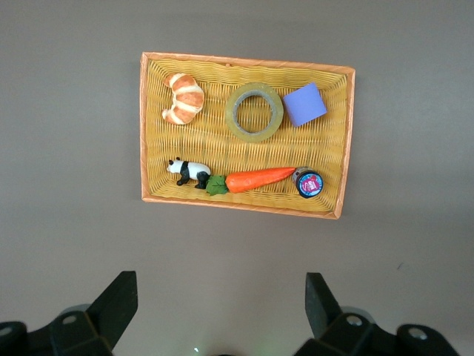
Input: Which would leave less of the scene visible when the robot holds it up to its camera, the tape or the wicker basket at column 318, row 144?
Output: the wicker basket
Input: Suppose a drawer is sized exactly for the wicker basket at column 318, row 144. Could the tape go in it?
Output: yes
